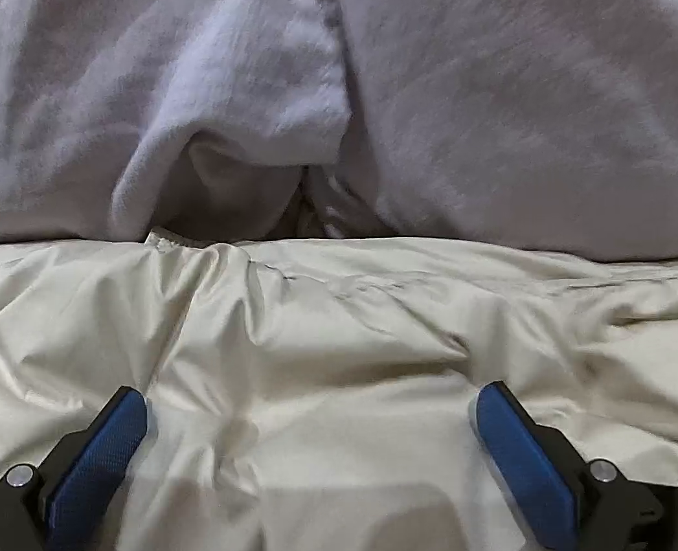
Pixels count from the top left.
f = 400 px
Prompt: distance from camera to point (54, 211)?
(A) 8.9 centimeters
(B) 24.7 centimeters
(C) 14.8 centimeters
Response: C

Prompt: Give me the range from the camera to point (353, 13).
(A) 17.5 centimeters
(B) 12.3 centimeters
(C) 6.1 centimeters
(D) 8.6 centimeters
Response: B

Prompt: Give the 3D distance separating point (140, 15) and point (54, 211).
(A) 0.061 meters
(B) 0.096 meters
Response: B

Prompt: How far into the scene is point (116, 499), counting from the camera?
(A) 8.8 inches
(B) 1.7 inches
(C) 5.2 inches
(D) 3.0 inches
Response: D

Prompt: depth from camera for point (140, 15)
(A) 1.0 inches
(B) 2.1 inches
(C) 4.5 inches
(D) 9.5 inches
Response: C

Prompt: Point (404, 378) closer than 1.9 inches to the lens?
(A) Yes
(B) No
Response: B

